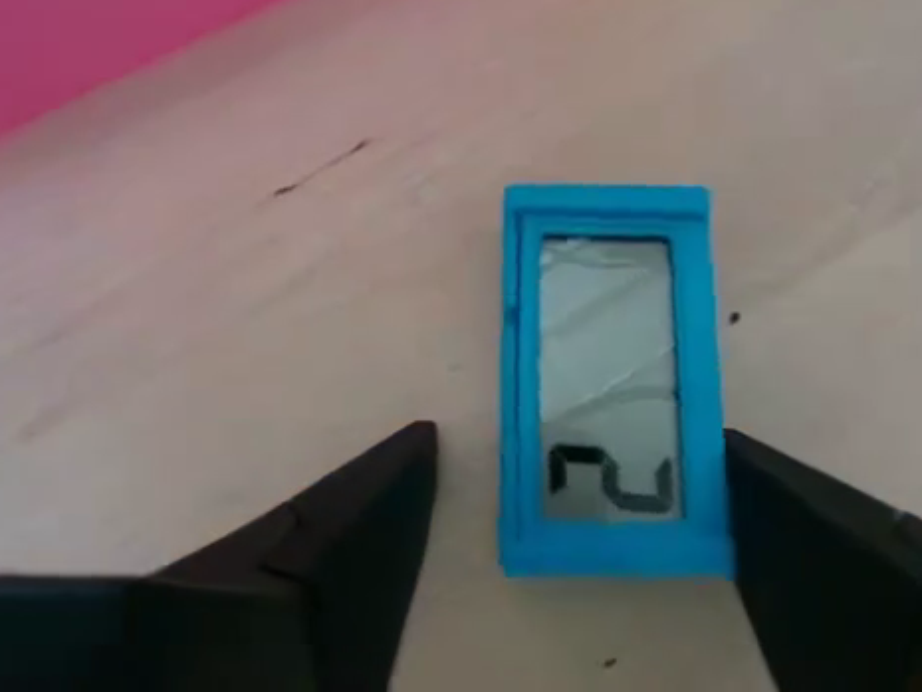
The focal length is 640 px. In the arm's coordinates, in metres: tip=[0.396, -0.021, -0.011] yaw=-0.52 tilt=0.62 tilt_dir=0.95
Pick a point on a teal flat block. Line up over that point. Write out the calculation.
Teal flat block: at (613, 375)
Spot straight below the gripper: (568, 453)
Error right in the picture ≈ 0.003 m
Error up in the picture ≈ 0.010 m
Picture right, in the arm's axes = (cos(yaw), sin(yaw)) = (cos(-0.52), sin(-0.52)) = (0.868, -0.497)
Picture up, in the arm's axes = (-sin(yaw), cos(yaw)) = (0.497, 0.868)
Move = error right × picture right + error up × picture up = 0.003 × (0.868, -0.497) + 0.010 × (0.497, 0.868) = (0.008, 0.007) m
Goal = tip + move = (0.396, -0.021) + (0.008, 0.007) = (0.404, -0.014) m
Distance to move = √(0.008² + 0.007²) = 0.011 m
Lined up before the move (within 0.02 m)? 0.011 < 0.02, so yes
